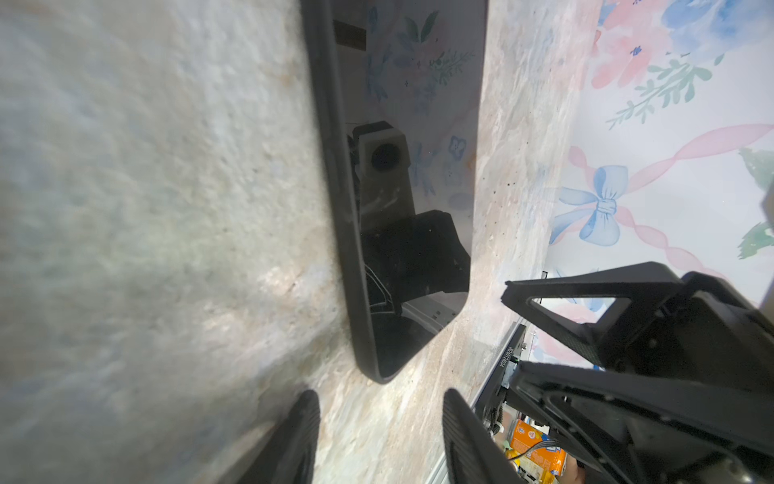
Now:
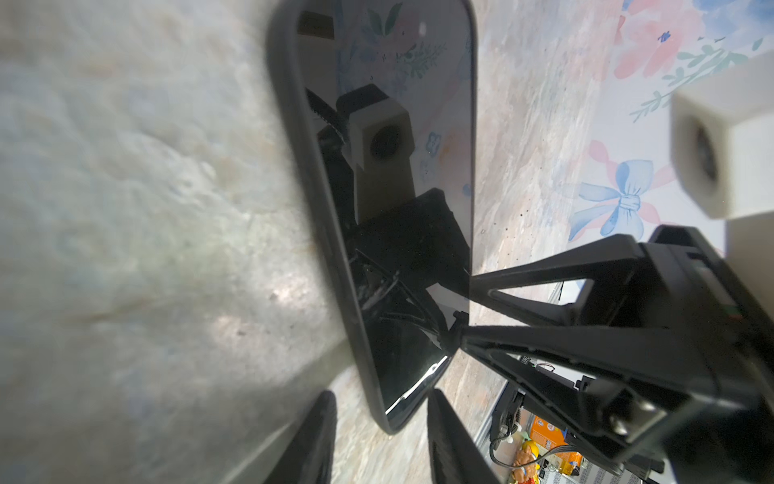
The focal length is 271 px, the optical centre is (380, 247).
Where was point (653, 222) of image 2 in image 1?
[628, 226]
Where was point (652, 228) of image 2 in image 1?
[628, 231]
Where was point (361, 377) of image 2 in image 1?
[338, 285]
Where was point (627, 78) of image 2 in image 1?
[604, 88]
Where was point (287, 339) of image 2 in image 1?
[249, 187]
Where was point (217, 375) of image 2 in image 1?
[152, 187]
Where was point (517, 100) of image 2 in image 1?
[508, 50]
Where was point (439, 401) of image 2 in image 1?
on the gripper
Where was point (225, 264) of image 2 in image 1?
[171, 32]
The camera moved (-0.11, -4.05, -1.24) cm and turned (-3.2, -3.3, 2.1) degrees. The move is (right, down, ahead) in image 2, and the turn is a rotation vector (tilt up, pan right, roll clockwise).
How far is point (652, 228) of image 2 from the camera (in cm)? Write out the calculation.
Same point in image 1: (628, 231)
Lens distortion: small
With the camera's turn undone = (628, 231) rotated by (3.2, 3.3, -2.1) degrees = (659, 204)
Parallax in y = 204 - 228 = -24 px
Pixels from centre = 204 - 247 = -43 px
Depth = (focal length * move down - pixels from centre * move ahead) / parallax = (271 * (-4.05) - (-43) * (-1.24)) / (-24) = (-1097.55 - 53.32) / (-24) = -1150.87 / (-24) = 48.0 cm
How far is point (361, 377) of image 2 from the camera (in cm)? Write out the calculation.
Same point in image 1: (338, 285)
Lens distortion: small, but non-square pixels can throw off triangulation
Depth by eye ≈ 10.7 cm
